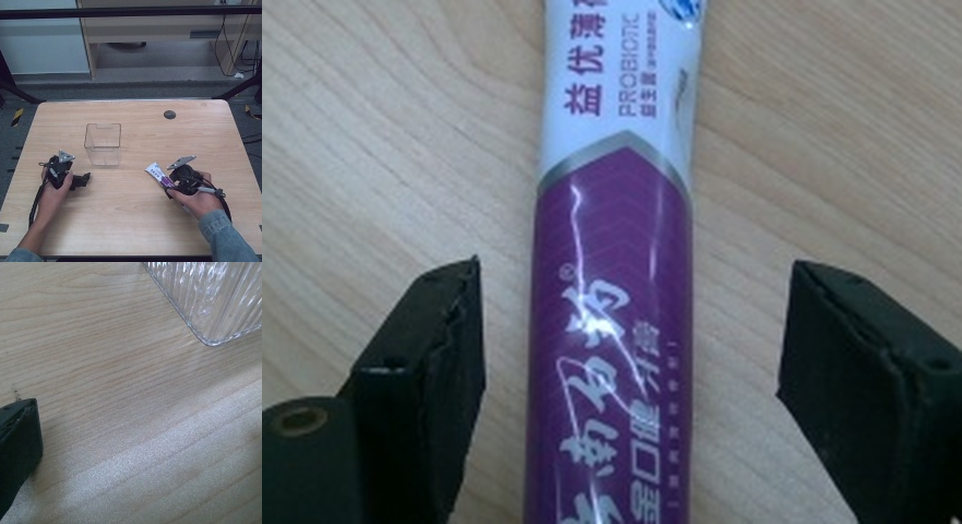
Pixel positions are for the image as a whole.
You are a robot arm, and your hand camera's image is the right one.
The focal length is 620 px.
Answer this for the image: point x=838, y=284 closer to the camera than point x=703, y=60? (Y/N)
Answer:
Y.
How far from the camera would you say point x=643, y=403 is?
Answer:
9.6 cm from the camera.
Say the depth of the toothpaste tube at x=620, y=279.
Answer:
Estimated at 10.3 cm.
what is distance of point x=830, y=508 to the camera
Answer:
About 13.7 cm.
